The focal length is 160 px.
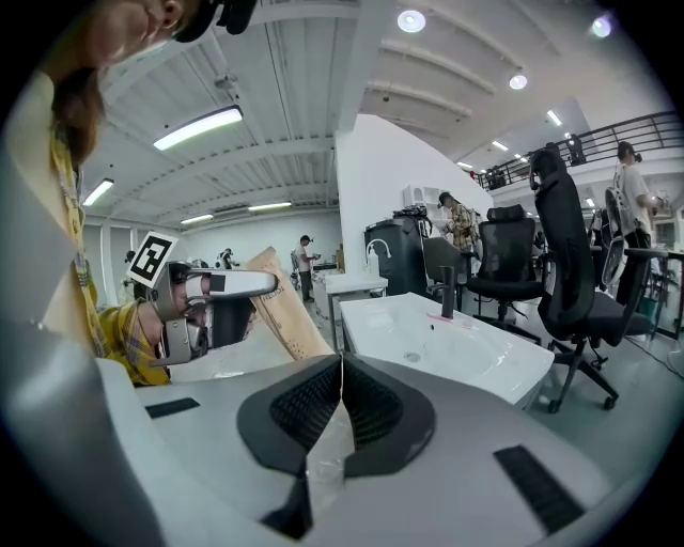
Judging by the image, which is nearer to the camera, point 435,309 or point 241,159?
point 435,309

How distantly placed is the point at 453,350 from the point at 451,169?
4245 mm

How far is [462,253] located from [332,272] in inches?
60.92

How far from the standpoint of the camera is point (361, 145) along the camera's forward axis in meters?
2.495

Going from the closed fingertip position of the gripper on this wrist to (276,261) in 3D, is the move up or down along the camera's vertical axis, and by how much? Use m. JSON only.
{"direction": "up", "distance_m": 0.070}

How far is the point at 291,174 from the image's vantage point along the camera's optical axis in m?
3.125

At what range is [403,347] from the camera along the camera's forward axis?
1.294 ft

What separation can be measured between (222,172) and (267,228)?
7.260 ft

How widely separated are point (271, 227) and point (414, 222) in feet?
14.138

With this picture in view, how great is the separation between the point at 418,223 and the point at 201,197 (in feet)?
15.978

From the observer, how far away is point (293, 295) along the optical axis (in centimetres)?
20.0

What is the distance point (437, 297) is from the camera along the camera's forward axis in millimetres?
1645

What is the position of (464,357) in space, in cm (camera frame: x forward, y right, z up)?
(29.8, 28.1, -19.2)

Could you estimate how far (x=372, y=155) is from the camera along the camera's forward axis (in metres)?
2.564

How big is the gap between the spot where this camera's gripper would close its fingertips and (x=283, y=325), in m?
0.111

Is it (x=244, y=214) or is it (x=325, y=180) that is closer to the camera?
(x=325, y=180)

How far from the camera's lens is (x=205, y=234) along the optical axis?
4.169 m

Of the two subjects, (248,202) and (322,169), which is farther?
(248,202)

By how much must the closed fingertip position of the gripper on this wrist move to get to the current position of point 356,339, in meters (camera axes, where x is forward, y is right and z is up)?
(0.357, 0.047, -0.142)

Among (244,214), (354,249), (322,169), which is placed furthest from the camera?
(244,214)

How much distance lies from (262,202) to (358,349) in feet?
15.580

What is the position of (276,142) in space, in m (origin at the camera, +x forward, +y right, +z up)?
(2.024, -1.051, 2.079)

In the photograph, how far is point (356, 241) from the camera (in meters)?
1.991

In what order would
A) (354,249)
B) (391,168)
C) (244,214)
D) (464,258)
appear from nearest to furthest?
1. (464,258)
2. (354,249)
3. (391,168)
4. (244,214)

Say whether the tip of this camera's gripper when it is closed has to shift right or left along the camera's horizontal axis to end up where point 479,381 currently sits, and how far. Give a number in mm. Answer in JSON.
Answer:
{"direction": "right", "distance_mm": 266}

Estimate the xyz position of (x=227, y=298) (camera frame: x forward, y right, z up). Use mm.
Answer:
(157, -129, -27)

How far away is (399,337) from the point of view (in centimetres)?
45.3
